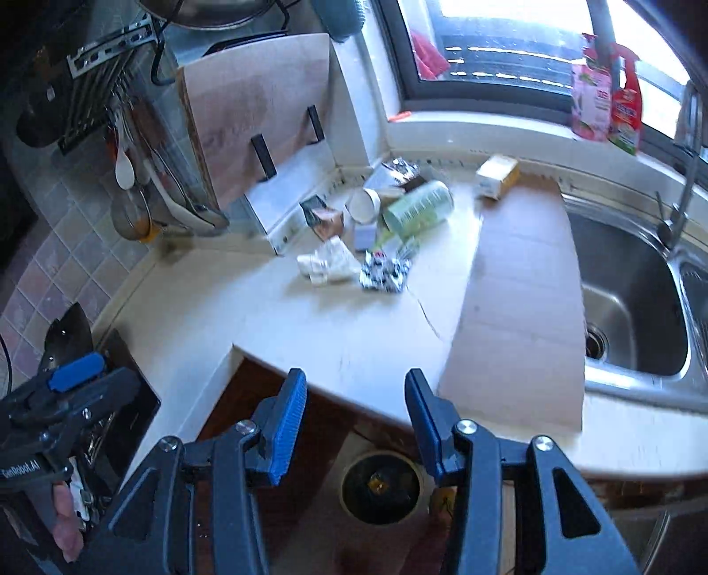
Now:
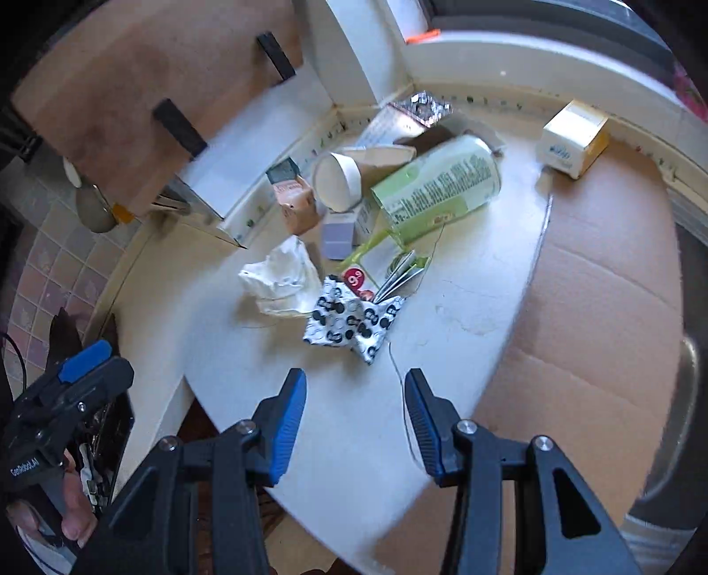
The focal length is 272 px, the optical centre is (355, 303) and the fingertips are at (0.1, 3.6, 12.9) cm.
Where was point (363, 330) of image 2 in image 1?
[394, 275]
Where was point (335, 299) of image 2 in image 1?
[375, 262]
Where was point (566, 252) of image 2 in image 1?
[495, 234]
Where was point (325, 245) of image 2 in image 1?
[356, 242]
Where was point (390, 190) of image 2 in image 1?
[397, 208]
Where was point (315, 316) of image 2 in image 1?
[364, 272]
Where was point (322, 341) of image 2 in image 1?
[370, 285]
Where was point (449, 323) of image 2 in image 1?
[436, 272]
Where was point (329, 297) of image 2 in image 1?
[371, 262]
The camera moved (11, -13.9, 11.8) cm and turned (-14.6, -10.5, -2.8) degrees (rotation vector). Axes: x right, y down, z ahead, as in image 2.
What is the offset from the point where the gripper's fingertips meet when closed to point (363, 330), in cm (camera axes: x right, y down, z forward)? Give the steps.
Match in image 1: (394, 275)
Lens distortion: small
With the camera's turn undone = (394, 275) rotated by (14.6, 10.5, 2.8) degrees = (455, 202)
Disparity in y = 202 - 330 = -128 px
Pixels from centre = 202 - 303 = -101 px
Depth = (focal length * move down - pixels from centre * move ahead) / disparity = (272 * (-13.9) - (-101) * 11.8) / (-128) = (-3780.8 - (-1191.8)) / (-128) = -2589 / (-128) = 20.2 cm
Right of the camera = (x - centre x) * depth / focal length = (363 - 355) * 20.2 / 272 = 0.6 cm
Down from the camera = (y - centre y) * depth / focal length = (330 - 303) * 20.2 / 272 = 2.0 cm
Offset = (right, down, depth) - fingertips = (0.6, 2.0, 20.2) - (0.1, 3.6, 12.9) = (0.5, -1.6, 7.3) cm
Between the fingers? no
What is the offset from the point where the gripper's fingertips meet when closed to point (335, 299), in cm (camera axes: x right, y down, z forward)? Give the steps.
Match in image 1: (375, 262)
Lens distortion: small
With the camera's turn undone = (375, 262) rotated by (14.6, 10.5, 2.8) degrees = (434, 186)
Disparity in y = 186 - 299 = -113 px
Pixels from centre = 186 - 303 = -117 px
Depth = (focal length * move down - pixels from centre * move ahead) / disparity = (272 * (-13.9) - (-117) * 11.8) / (-113) = (-3780.8 - (-1380.6)) / (-113) = -2400.2 / (-113) = 21.2 cm
Right of the camera = (x - centre x) * depth / focal length = (335 - 355) * 21.2 / 272 = -1.6 cm
Down from the camera = (y - centre y) * depth / focal length = (299 - 303) * 21.2 / 272 = -0.3 cm
Offset = (right, down, depth) - fingertips = (-1.6, -0.3, 21.2) - (0.1, 3.6, 12.9) = (-1.7, -3.9, 8.3) cm
Between the fingers? no
